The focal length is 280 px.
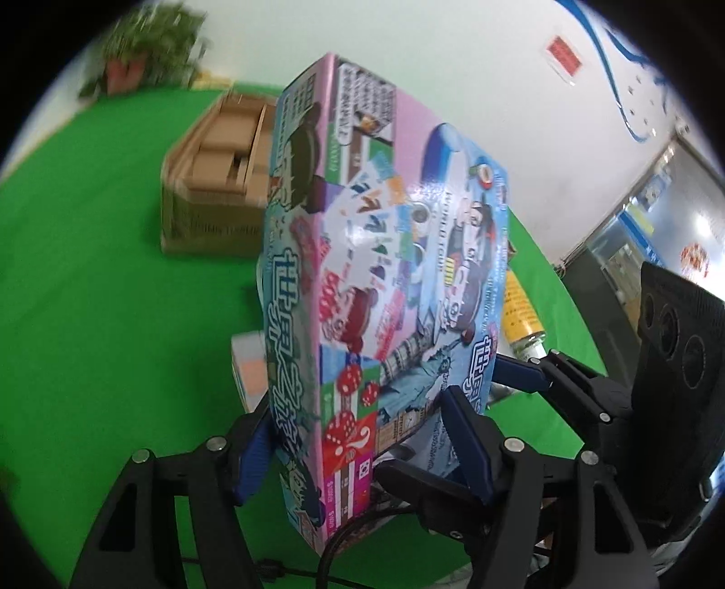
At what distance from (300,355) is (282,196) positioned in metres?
0.044

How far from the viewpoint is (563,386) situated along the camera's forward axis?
5.29 inches

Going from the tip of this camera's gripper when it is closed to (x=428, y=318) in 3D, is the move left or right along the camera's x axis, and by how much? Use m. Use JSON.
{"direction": "right", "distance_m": 0.023}

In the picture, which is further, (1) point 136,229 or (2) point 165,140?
(2) point 165,140

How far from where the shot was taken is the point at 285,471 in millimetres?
92

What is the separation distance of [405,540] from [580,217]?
2.250m

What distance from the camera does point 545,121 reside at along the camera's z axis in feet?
2.947

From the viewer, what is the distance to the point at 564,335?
0.431 metres

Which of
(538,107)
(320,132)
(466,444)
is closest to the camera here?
(320,132)

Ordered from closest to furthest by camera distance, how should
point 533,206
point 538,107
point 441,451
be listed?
point 441,451 → point 538,107 → point 533,206

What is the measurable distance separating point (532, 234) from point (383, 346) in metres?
1.996

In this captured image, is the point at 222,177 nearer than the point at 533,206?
Yes

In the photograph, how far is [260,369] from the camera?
154 millimetres

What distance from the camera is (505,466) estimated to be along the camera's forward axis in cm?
6.7

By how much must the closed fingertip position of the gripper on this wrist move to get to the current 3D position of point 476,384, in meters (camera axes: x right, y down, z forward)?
(0.059, 0.003, 0.005)

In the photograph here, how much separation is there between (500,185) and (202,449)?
171mm

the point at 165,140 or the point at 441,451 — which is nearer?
the point at 441,451

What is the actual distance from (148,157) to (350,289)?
0.467 m

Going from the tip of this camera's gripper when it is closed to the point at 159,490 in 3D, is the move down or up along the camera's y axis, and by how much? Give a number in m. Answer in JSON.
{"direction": "down", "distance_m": 0.019}

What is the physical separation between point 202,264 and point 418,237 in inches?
9.12

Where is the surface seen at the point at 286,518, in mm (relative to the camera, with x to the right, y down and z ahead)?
(-56, 149, 155)

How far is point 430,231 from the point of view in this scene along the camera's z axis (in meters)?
0.090

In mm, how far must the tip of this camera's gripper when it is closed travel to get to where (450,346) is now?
46

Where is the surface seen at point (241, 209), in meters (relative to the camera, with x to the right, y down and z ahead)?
(-0.105, -0.088, 0.211)

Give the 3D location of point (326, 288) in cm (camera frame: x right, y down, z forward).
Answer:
(-0.9, -0.6, 6.7)

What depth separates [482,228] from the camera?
114 mm

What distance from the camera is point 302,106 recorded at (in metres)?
0.061
